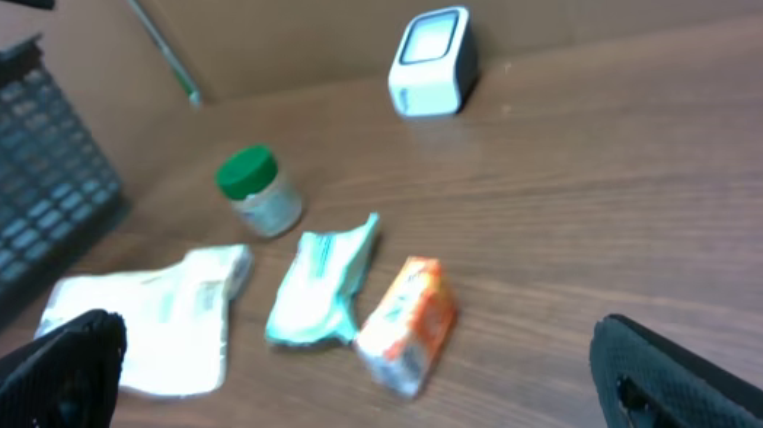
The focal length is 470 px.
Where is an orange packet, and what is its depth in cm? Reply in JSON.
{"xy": [408, 325], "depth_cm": 29.4}
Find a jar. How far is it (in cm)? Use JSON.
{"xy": [252, 182], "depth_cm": 47.3}
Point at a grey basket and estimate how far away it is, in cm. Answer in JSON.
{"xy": [13, 197], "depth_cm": 59.8}
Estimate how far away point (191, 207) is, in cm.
66.5
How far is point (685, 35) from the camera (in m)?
0.500
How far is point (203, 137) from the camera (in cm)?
88.1
